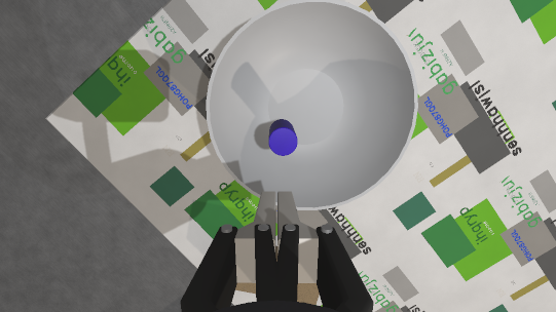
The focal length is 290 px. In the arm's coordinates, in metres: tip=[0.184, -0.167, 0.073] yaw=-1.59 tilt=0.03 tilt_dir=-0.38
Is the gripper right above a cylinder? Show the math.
Cylinder: pixel (281, 137)
Going straight down, the gripper lands at: (275, 149)
Offset right in the picture ≈ 0.006 m
Offset up in the picture ≈ 0.022 m
Picture right, in the arm's axes = (cos(yaw), sin(yaw)) = (cos(-1.59), sin(-1.59)) = (-0.019, -1.000)
Picture up, in the arm's axes = (-sin(yaw), cos(yaw)) = (1.000, -0.019)
Move = offset right × picture right + offset up × picture up = 0.006 × (-0.019, -1.000) + 0.022 × (1.000, -0.019) = (0.022, -0.006) m
New position = tip + move = (0.184, -0.167) + (0.022, -0.006) = (0.206, -0.173) m
Distance to move = √(0.022² + (-0.006)²) = 0.023 m
Lined up (within 0.02 m)? 0.023 ≥ 0.02, so no
